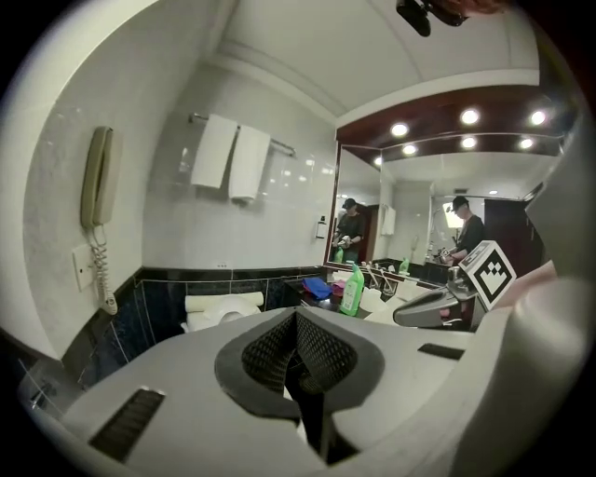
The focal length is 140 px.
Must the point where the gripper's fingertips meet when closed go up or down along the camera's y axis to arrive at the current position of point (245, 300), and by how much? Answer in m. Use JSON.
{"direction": "down", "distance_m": 0.231}

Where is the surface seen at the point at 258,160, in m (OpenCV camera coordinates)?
(-0.186, -0.380, 0.649)

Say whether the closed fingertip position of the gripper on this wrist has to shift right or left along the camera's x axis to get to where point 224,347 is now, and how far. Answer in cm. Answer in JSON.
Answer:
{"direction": "left", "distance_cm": 4.3}

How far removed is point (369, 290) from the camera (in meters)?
0.663

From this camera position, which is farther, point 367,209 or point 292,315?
point 367,209

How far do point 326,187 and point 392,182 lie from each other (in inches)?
68.43

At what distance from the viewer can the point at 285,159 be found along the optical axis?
83.7cm

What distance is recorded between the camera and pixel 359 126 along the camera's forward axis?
87.4cm

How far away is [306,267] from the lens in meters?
1.033

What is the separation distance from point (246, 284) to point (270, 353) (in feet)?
2.590

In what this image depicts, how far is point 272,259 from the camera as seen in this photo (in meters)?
0.865

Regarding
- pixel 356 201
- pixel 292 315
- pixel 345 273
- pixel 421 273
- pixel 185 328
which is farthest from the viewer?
pixel 421 273

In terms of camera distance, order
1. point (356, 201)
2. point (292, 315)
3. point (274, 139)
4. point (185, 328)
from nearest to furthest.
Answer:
1. point (292, 315)
2. point (185, 328)
3. point (274, 139)
4. point (356, 201)

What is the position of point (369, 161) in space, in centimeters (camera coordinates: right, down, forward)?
(76.7, -76.9, 125.7)

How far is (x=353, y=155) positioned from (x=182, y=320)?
183.4 centimetres

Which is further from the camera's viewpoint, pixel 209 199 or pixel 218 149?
pixel 209 199

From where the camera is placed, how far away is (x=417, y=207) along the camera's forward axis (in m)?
1.755

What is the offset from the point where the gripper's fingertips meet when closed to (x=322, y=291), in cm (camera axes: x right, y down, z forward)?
(15.2, 27.1, 66.9)

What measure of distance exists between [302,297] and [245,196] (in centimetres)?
62.9

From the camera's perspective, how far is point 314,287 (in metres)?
0.784

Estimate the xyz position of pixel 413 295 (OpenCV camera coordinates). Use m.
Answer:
(0.798, 0.408, 0.743)

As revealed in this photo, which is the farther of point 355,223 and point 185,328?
point 355,223

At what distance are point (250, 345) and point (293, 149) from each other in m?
0.944

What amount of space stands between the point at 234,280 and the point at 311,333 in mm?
768

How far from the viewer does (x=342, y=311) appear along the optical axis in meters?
0.623

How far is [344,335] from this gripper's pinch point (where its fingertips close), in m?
0.049

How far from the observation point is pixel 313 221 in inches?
40.11
